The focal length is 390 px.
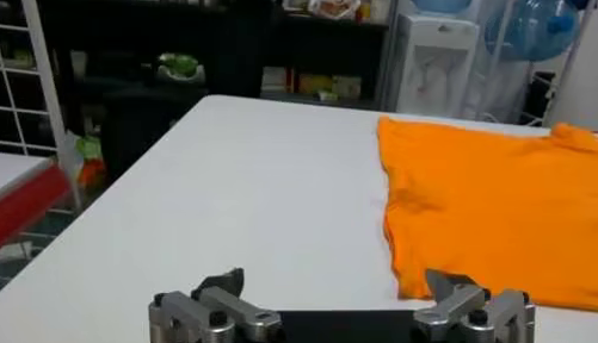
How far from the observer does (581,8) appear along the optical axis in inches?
62.34

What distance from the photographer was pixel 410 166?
53.8cm

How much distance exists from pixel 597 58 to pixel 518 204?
2.110 m

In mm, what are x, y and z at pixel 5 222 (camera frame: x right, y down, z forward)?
(-330, 57, 451)

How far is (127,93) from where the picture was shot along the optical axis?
1.127 m

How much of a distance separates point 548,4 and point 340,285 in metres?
1.780

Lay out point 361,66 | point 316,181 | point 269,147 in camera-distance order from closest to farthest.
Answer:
point 316,181
point 269,147
point 361,66

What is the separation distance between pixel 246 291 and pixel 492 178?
1.255ft

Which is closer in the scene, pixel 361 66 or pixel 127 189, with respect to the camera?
pixel 127 189

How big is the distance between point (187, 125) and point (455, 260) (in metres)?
0.444

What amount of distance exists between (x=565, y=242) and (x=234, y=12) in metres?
1.429

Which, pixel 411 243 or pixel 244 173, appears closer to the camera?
pixel 411 243

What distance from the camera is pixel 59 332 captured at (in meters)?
0.275

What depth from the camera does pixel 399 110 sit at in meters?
1.790

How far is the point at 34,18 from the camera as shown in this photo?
1.512 ft

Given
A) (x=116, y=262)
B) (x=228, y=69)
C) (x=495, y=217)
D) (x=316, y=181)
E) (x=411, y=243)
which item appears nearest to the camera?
(x=116, y=262)

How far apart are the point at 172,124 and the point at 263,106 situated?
58.3 cm

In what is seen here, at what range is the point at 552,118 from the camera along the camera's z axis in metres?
2.153

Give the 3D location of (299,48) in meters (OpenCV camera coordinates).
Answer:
(0.002, -0.621, 1.993)

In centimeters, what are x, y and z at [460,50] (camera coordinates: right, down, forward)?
(69.4, -52.1, 166.5)

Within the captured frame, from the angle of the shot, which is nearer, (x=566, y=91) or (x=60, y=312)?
(x=60, y=312)

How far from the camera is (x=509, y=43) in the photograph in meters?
1.649

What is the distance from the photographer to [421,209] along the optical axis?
440mm
